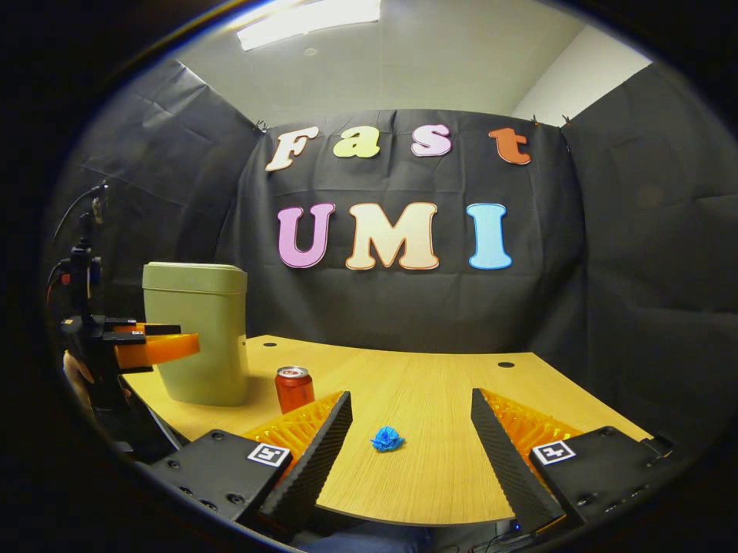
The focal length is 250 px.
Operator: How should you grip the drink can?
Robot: Gently around its sides, keeping it upright.
Operator: What's the range from the camera to the curved wooden desk at (420,399) in centimetres?
Robot: Its depth is about 44.5 cm.
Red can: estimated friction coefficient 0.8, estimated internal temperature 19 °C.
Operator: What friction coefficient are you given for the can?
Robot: The can's estimated friction coefficient is 0.8.
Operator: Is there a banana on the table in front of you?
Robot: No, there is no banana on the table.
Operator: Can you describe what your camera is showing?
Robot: My gripper is over a wooden table holding a red can, a green bin and a small crumpled blue object, with colourful letters on a black backdrop behind and another gripper at the left.
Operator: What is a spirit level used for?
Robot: A spirit level is used to check whether a surface is perfectly horizontal or vertical.
Operator: Quick check: how far is the curved wooden desk at (420,399) from point (513,230) in centimetres?
Robot: Just about 72.3 cm.
